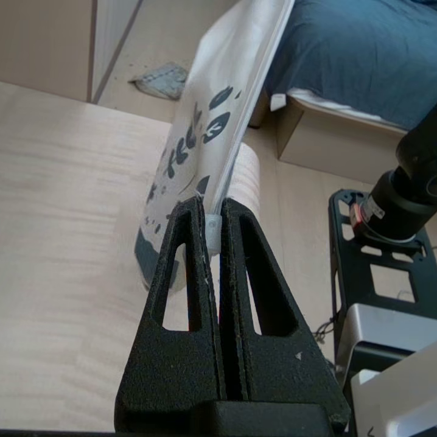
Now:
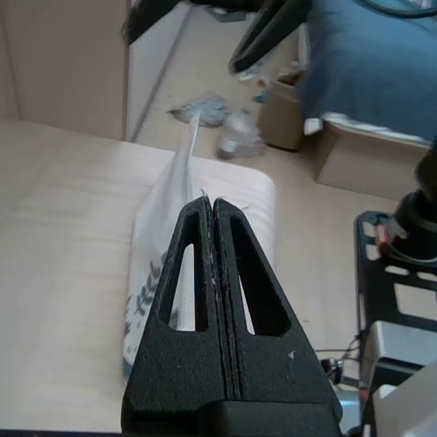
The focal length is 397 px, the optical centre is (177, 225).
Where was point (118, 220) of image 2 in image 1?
[85, 194]
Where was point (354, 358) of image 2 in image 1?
[329, 341]
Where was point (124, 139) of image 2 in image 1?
[88, 100]
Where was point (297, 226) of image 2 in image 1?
[260, 203]
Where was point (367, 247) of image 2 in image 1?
[343, 226]
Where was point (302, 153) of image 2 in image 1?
[265, 130]
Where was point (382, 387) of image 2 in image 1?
[362, 372]
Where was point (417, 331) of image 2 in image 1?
[393, 313]
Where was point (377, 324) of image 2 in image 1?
[355, 306]
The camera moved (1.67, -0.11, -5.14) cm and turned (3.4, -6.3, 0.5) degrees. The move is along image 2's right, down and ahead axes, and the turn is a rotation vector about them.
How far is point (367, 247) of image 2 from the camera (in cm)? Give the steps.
In image 1: (343, 226)
Lens distortion: small
Without the rotation = (343, 226) rotated by (-3.4, 6.3, -0.5) degrees = (397, 249)
Shift in x = 397 - 367 = 30 px
Pixels from centre = 397 - 177 = 220 px
Depth = (focal length × move right - pixels from centre × move ahead) / shift = (397 × 1.67 - 220 × (-5.14)) / 30 = (662.99 - (-1130.8)) / 30 = 1793.79 / 30 = 59.8 cm
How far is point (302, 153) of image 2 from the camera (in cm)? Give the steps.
In image 1: (265, 130)
Lens distortion: small
Without the rotation = (265, 130) rotated by (-3.4, 6.3, -0.5) degrees = (310, 151)
Shift in x = 310 - 302 = 8 px, too small to triangulate
Depth by eye ≈ 175.9 cm
